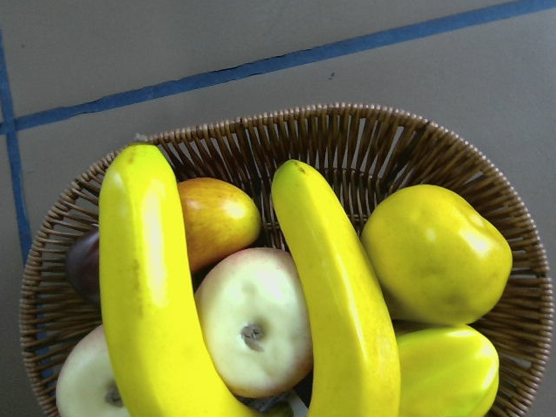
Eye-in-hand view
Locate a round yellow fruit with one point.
x=435, y=253

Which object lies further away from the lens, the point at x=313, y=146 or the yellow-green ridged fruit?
The point at x=313, y=146 is further away.

